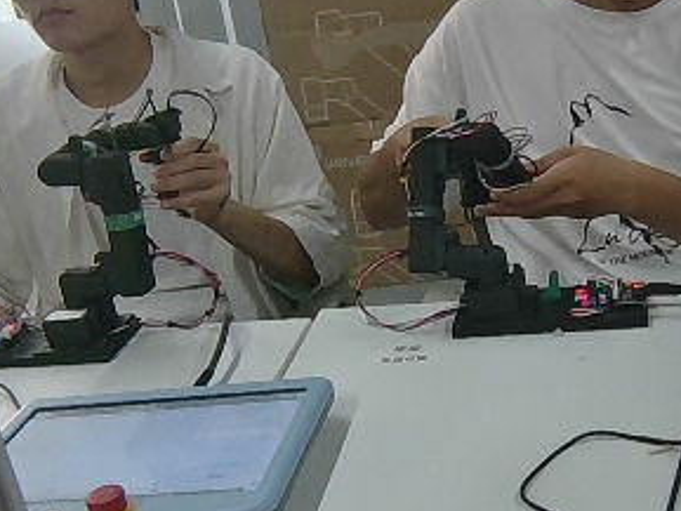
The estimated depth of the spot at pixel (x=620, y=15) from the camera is 136.1 centimetres.
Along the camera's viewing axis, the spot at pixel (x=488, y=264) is 107.4 centimetres out.
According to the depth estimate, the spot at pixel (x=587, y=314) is 104.4 centimetres from the camera.
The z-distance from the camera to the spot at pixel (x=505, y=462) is 86.1 centimetres.
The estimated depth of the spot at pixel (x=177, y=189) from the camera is 126.3 centimetres.
